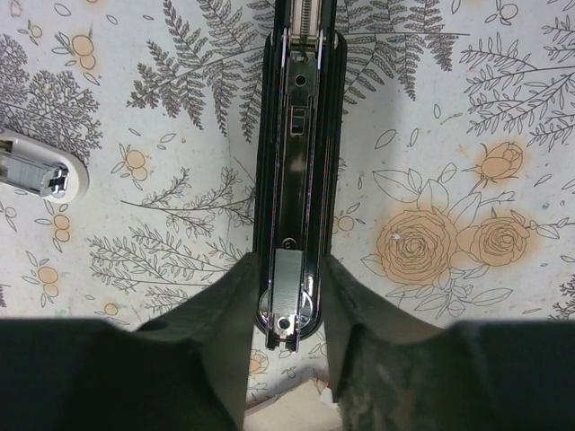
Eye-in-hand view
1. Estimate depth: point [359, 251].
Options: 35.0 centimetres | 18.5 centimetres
18.5 centimetres
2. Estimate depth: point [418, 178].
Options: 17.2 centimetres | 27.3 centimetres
17.2 centimetres
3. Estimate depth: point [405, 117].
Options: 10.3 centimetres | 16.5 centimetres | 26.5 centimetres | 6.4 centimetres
16.5 centimetres
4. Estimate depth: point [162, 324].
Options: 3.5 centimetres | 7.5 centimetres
7.5 centimetres
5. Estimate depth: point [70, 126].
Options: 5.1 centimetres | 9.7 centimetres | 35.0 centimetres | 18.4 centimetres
18.4 centimetres
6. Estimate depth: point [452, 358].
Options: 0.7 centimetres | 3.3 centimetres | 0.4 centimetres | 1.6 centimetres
3.3 centimetres
